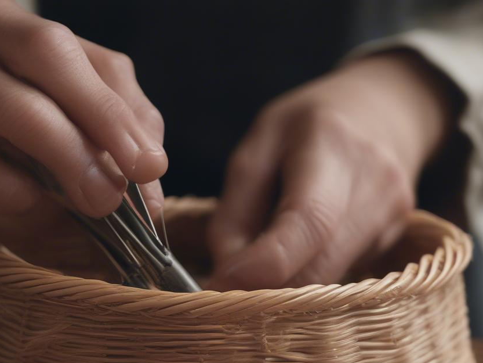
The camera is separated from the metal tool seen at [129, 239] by 45.6 cm.
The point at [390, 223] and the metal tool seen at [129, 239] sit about 16.7 cm from each other.
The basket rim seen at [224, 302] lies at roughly 41.1 cm from the camera.
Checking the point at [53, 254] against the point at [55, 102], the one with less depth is the point at [55, 102].
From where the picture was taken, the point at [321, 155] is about 53.7 cm away.
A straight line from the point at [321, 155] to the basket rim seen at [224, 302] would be 15.2 cm long.
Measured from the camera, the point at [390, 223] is 56.7 cm away.
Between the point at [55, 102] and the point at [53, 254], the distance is 14.2 cm.
